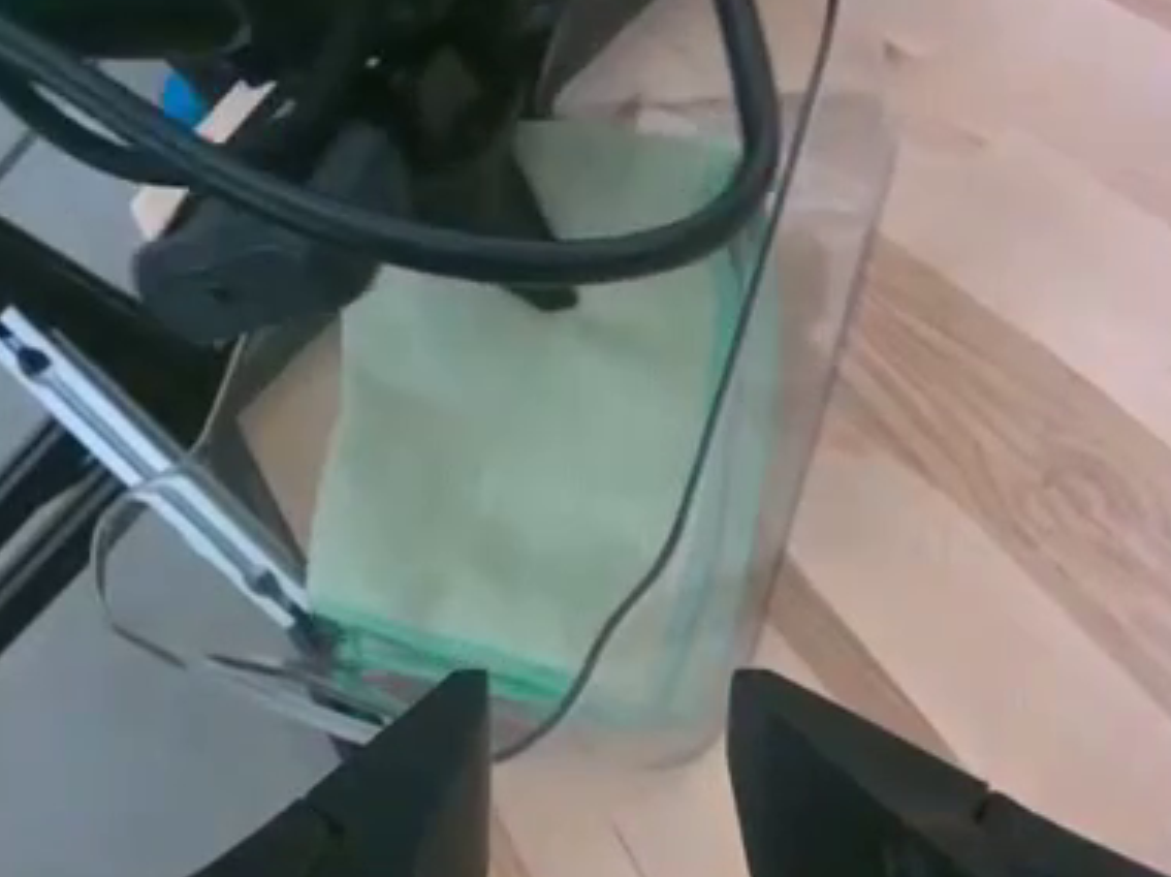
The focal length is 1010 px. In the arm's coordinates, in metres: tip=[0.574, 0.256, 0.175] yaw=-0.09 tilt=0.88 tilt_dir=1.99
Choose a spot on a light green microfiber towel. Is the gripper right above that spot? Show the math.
Light green microfiber towel: pixel (521, 413)
Where the gripper would land: (915, 830)
Offset right in the picture: about -0.092 m
Offset up in the picture: about 0.126 m
Picture right, in the arm's axes = (cos(yaw), sin(yaw)) = (cos(-0.09), sin(-0.09)) = (0.996, -0.090)
Picture up, in the arm's axes = (-sin(yaw), cos(yaw)) = (0.090, 0.996)
Move = offset right * picture right + offset up * picture up = -0.092 * (0.996, -0.090) + 0.126 * (0.090, 0.996) = (-0.080, 0.134) m
Goal = tip + move = (0.574, 0.256) + (-0.080, 0.134) = (0.494, 0.390) m
Length of the move = sqrt((-0.080)^2 + 0.134^2) = 0.156 m
Lined up (within 0.02 m)? 0.156 >= 0.02, so no
